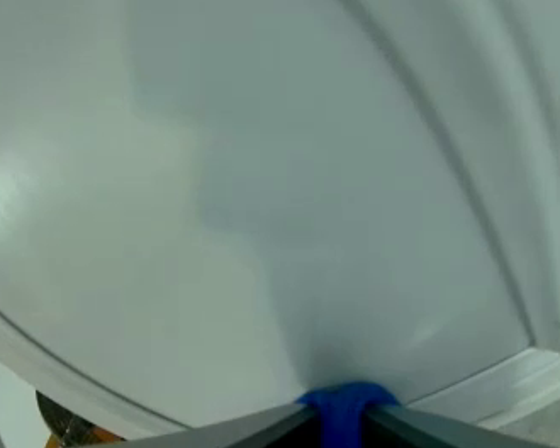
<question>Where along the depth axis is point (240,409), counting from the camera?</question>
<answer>0.114 m.</answer>
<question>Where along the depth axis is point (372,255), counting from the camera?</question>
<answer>0.067 m.</answer>
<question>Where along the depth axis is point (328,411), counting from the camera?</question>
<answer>0.086 m.</answer>
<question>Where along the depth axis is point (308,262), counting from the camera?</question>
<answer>0.071 m.</answer>
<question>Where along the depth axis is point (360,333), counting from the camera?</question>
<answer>0.080 m.</answer>
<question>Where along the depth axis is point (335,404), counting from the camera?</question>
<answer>0.087 m.</answer>
